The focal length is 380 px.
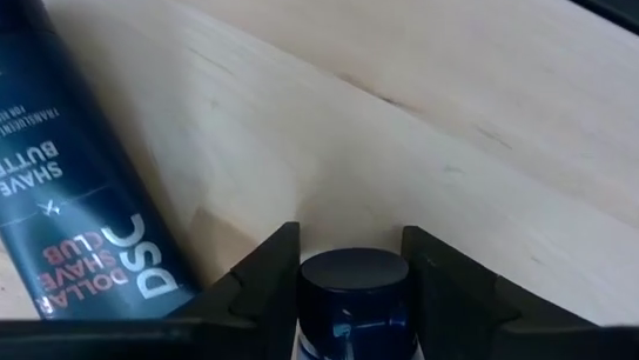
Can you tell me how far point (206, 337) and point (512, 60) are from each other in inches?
4.29

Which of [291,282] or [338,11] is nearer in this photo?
[291,282]

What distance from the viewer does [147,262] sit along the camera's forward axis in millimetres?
99

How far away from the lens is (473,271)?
0.075m

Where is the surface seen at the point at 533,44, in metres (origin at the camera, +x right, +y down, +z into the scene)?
(0.061, -0.039, 0.109)

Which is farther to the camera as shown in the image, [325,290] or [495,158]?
[495,158]

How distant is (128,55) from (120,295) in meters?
0.066

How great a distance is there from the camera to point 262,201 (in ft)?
0.354

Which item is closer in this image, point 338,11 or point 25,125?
point 25,125

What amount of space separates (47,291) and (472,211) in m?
0.117

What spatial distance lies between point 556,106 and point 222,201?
0.099m

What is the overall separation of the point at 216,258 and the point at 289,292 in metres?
0.035

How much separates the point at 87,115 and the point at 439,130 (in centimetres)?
9.3

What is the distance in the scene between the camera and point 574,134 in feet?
0.359

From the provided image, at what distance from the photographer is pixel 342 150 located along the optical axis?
0.355 ft

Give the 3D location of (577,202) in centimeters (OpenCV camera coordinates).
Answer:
(7.5, 0.7, 11.0)

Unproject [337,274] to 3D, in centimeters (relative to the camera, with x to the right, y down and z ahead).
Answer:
(0.4, 2.2, 8.7)

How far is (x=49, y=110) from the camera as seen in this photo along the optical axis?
0.087m

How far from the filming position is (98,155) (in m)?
0.093

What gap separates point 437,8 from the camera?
0.353ft

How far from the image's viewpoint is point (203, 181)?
107 mm
